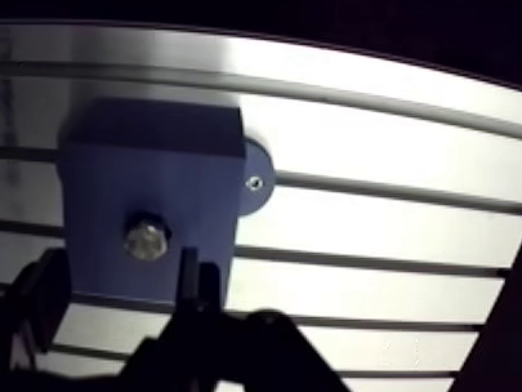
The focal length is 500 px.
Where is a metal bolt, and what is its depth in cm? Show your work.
Pixel: (146, 241)
Edge pixels: (125, 240), (168, 240)
Size in the image = 168 - 125 = 43 px
Physical size ≈ 1.8 cm
Depth = focal length × physical size / size in the image = 500 × 1.8 / 43 = 20.9 cm
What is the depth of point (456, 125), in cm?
25.4
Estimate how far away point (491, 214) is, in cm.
27.8
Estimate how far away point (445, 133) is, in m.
0.254
